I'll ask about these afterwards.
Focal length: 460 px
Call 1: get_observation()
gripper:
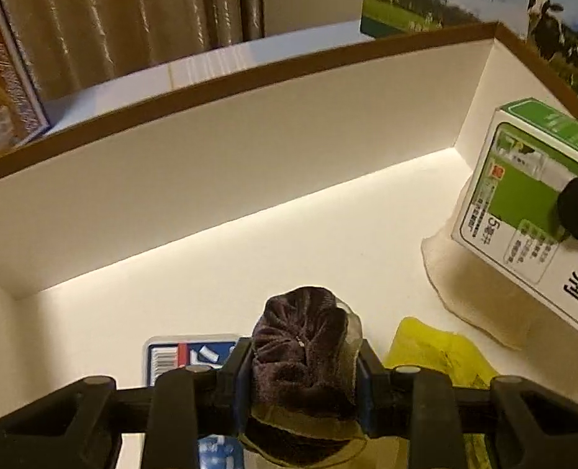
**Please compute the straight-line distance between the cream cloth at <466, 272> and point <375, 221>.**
about 7.0 cm

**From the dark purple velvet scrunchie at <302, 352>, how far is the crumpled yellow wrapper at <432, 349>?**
about 14.1 cm

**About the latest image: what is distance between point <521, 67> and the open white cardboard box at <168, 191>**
about 21.9 cm

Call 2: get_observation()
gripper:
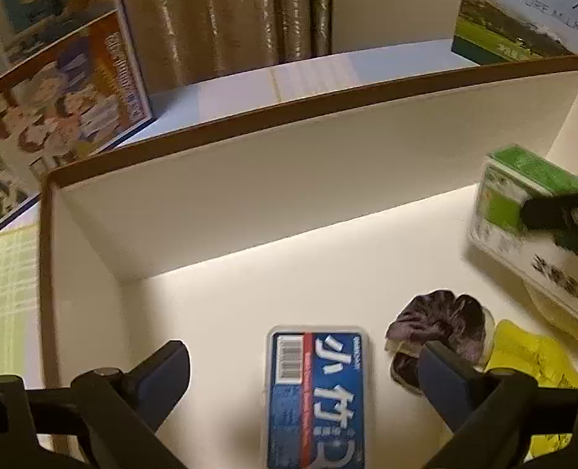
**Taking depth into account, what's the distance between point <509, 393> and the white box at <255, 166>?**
about 18.5 cm

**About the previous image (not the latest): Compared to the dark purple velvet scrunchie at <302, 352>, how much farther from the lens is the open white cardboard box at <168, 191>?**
about 11.3 cm

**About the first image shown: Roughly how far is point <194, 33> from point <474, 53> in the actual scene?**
about 117.3 cm

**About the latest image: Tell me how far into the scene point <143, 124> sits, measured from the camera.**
about 37.9 cm

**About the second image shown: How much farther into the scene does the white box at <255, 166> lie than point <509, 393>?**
about 15.9 cm

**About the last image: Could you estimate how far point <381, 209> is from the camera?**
about 31.8 cm

